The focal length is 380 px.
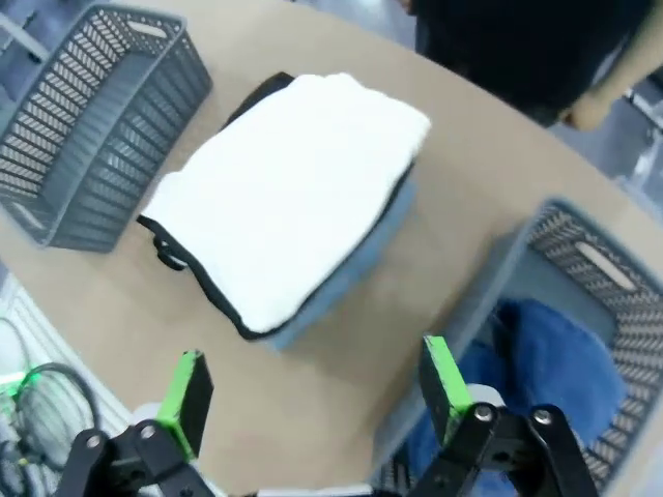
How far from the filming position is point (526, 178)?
40.8cm

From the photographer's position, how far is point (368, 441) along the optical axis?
0.383 meters

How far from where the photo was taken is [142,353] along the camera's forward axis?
418mm

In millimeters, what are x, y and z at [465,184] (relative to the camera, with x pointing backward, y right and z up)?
(-413, 157, 84)

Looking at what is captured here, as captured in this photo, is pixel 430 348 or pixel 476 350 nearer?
pixel 430 348

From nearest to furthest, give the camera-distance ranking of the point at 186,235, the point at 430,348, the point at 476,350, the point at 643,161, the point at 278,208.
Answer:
the point at 430,348, the point at 278,208, the point at 186,235, the point at 476,350, the point at 643,161

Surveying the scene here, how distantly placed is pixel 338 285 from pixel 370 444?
0.606ft

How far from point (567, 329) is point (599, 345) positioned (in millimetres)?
30

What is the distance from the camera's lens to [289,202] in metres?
0.316

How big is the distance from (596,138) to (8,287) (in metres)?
2.024

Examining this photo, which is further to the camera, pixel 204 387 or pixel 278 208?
pixel 278 208

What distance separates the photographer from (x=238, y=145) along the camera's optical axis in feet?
1.105

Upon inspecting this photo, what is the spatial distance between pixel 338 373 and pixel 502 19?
51.9cm

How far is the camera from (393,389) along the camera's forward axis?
1.277 ft

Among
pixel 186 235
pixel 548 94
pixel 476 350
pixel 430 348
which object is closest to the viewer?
pixel 430 348

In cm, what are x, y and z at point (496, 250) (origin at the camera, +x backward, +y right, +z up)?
(-36.0, 17.0, 0.7)

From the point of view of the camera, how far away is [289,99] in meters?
0.335

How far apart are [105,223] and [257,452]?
32.8cm

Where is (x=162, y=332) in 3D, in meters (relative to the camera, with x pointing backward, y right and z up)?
(-0.419, -0.204, -0.091)

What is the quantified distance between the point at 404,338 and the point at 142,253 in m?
0.333

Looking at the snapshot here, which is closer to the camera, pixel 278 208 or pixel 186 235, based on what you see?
pixel 278 208

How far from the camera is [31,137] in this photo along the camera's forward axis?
40.5cm

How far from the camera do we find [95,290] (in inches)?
17.13
